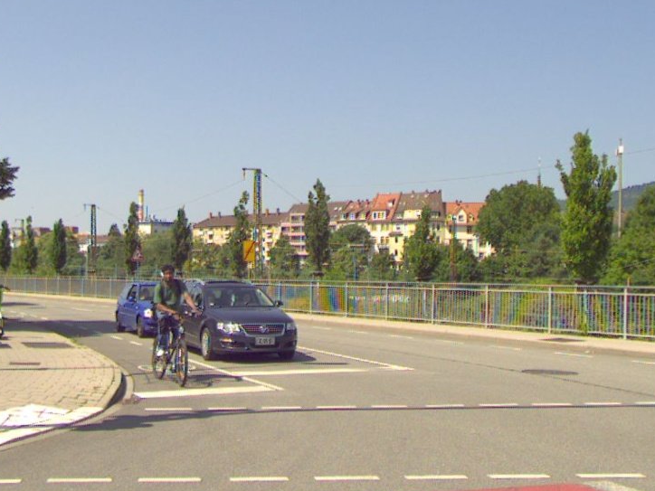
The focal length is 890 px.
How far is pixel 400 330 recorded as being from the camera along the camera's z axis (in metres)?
24.1

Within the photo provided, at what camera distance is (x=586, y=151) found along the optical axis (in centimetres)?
2627

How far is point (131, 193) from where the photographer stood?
5614 cm

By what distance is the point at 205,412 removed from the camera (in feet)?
31.8

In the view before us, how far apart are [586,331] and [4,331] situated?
14.3 meters

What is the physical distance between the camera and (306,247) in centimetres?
3835

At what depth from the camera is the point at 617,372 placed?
1412 centimetres

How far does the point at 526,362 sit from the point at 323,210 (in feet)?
75.3

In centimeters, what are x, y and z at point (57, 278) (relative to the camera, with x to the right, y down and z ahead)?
(-1928, 221, 6160)

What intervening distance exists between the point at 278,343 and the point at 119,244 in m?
40.9

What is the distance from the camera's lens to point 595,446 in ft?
27.2

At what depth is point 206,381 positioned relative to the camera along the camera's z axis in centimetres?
1229

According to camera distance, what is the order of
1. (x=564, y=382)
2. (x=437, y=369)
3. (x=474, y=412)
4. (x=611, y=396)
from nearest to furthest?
(x=474, y=412), (x=611, y=396), (x=564, y=382), (x=437, y=369)

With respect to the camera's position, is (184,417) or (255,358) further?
(255,358)

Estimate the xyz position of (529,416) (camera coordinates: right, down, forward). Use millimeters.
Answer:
(2123, 1759, 9820)

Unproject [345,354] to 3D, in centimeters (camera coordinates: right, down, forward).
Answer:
(28, 193, 1649)

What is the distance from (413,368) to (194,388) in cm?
416

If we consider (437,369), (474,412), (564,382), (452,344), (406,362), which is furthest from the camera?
(452,344)

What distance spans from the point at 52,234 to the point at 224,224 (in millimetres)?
28078

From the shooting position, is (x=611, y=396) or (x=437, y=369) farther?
(x=437, y=369)

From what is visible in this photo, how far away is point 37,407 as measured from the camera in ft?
31.1

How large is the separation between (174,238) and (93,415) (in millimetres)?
40929

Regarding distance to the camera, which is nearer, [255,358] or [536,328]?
[255,358]
